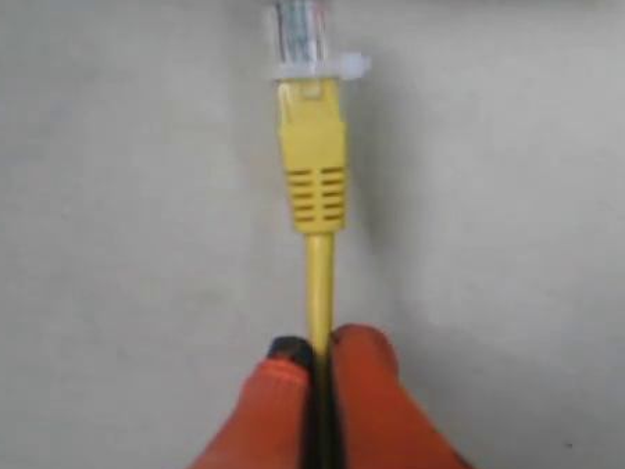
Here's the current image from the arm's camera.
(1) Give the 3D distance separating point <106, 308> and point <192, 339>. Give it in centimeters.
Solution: 1.8
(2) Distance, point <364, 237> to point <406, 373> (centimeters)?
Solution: 3.3
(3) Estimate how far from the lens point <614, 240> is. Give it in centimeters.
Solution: 16.1
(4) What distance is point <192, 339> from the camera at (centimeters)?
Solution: 14.4
